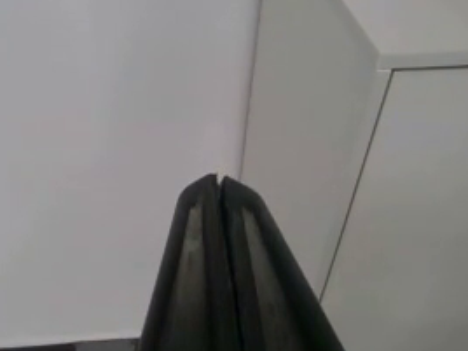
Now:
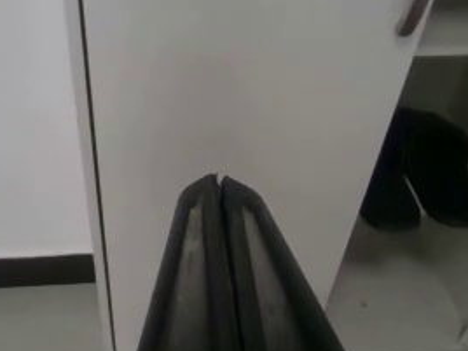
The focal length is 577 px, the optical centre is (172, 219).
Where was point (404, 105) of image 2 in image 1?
out of view
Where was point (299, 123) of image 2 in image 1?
out of view
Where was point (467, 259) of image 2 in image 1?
out of view
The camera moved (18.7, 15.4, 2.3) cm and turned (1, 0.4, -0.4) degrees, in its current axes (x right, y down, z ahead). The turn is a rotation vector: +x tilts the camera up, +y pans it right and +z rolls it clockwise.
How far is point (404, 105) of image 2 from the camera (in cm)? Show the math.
Match in image 1: out of view, so can't triangulate
Depth ≈ 79.4 cm
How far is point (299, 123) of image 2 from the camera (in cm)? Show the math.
Match in image 1: out of view, so can't triangulate
Depth ≈ 45.4 cm
